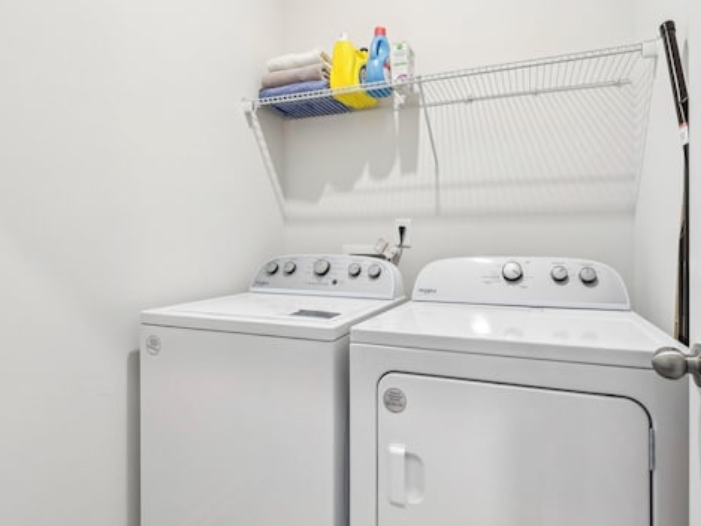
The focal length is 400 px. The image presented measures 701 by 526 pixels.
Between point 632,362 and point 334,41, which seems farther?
point 334,41

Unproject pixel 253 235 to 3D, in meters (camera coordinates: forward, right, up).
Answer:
(1.92, -0.44, 0.13)

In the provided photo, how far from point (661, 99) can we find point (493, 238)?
763 millimetres

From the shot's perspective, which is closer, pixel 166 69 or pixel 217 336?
pixel 217 336

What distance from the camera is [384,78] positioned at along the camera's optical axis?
168cm

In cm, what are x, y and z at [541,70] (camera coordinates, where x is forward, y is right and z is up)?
(157, 79, 79)

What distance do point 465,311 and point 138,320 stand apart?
1.08 m

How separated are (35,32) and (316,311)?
3.47 feet

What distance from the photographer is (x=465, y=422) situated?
35.3 inches

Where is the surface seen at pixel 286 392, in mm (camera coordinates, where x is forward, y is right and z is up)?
(1093, -163, -343)

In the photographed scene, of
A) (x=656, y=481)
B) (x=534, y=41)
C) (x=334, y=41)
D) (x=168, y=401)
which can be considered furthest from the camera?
(x=334, y=41)

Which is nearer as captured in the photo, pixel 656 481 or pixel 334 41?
pixel 656 481

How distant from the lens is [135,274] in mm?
1400

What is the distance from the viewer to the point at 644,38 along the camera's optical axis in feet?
4.25

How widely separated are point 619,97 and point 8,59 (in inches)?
76.8

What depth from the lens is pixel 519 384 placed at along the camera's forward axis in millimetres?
853

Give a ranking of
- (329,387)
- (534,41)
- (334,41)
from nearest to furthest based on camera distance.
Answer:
(329,387) → (534,41) → (334,41)

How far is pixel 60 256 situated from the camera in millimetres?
1202

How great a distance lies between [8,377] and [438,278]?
1.27 metres

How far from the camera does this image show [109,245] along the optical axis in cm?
132

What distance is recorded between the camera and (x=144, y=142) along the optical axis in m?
1.42

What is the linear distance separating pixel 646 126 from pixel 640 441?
1108 mm

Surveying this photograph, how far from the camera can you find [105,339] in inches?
52.0
